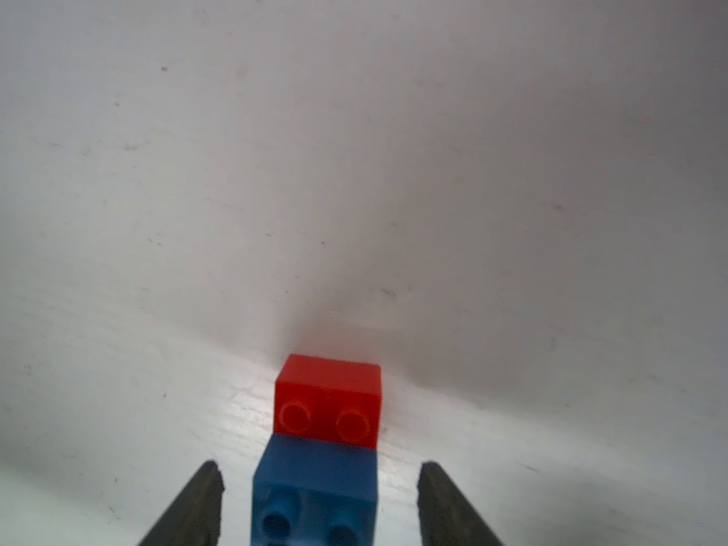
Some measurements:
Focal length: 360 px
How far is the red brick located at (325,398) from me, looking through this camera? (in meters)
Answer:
0.100 m
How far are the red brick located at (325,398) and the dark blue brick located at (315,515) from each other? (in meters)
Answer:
0.027 m
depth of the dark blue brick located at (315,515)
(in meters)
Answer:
0.087 m
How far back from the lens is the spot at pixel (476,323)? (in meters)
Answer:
0.118 m
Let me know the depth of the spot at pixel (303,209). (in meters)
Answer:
0.111 m
